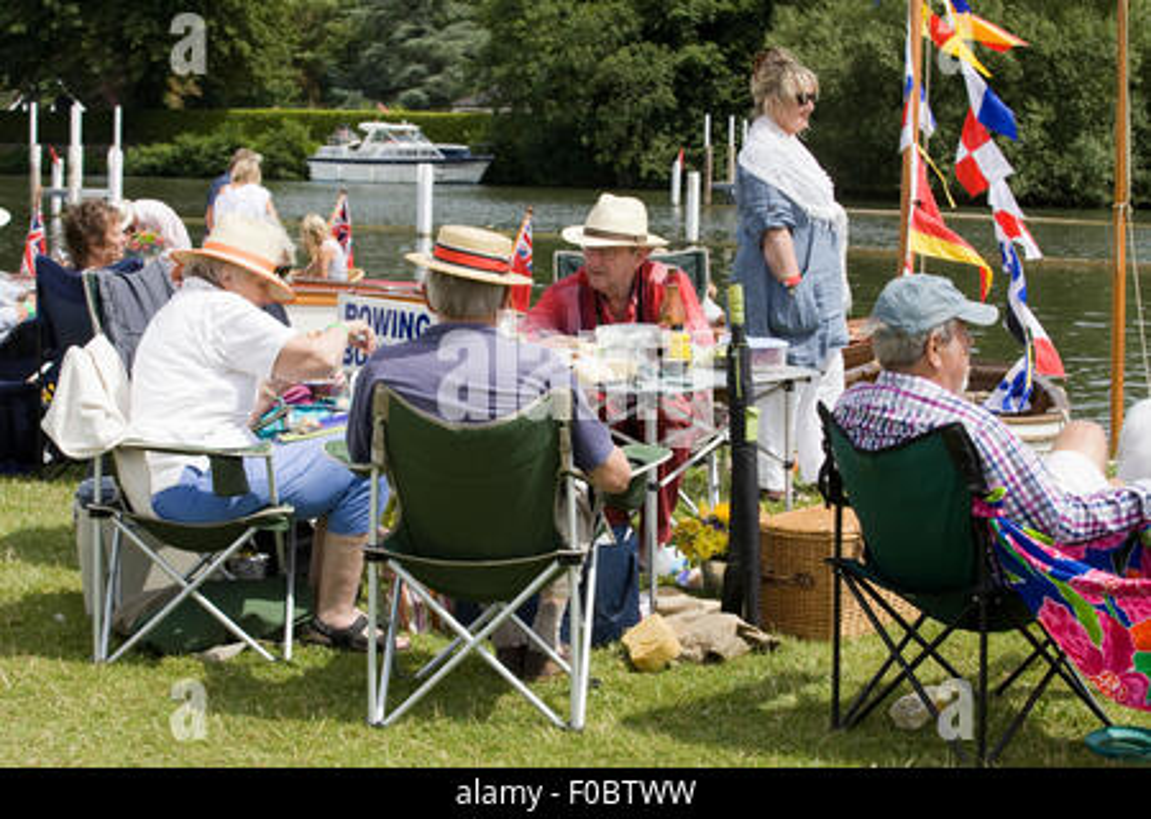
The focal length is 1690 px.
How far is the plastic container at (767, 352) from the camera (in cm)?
594.5
